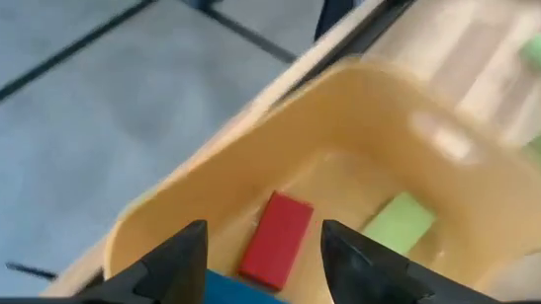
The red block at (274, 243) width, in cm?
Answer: 2.9 centimetres.
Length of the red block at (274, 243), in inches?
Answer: 2.3 inches.
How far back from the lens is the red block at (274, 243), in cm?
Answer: 20.1 centimetres.
